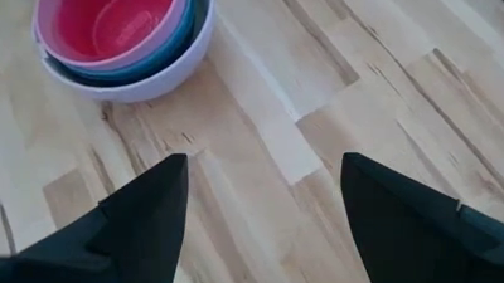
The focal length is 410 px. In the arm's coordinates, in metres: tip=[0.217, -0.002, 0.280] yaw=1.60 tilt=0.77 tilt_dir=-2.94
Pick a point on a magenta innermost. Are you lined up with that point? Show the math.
Magenta innermost: pixel (108, 6)
Going straight down, the gripper lands at: (293, 243)
Offset right in the image ≈ -0.184 m
Offset up in the image ≈ 0.241 m
Image right, in the arm's axes = (cos(yaw), sin(yaw)) = (cos(1.60), sin(1.60)) = (-0.029, 1.000)
Image up, in the arm's axes = (-sin(yaw), cos(yaw)) = (-1.000, -0.029)
Move = offset right × image right + offset up × image up = -0.184 × (-0.029, 1.000) + 0.241 × (-1.000, -0.029) = (-0.236, -0.191) m
Target = tip + move = (0.217, -0.002) + (-0.236, -0.191) = (-0.019, -0.193) m
Length of the move = √((-0.236)² + (-0.191)²) = 0.304 m
Lined up (within 0.02 m)? 0.304 ≥ 0.02, so no
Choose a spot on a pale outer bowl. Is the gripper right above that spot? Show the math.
Pale outer bowl: pixel (188, 59)
Going straight down, the gripper lands at: (293, 243)
Offset right in the image ≈ -0.085 m
Offset up in the image ≈ 0.155 m
Image right, in the arm's axes = (cos(yaw), sin(yaw)) = (cos(1.60), sin(1.60)) = (-0.029, 1.000)
Image up, in the arm's axes = (-sin(yaw), cos(yaw)) = (-1.000, -0.029)
Move = offset right × image right + offset up × image up = -0.085 × (-0.029, 1.000) + 0.155 × (-1.000, -0.029) = (-0.153, -0.089) m
Target = tip + move = (0.217, -0.002) + (-0.153, -0.089) = (0.064, -0.091) m
Length of the move = √((-0.153)² + (-0.089)²) = 0.177 m
Lined up (within 0.02 m)? 0.177 ≥ 0.02, so no
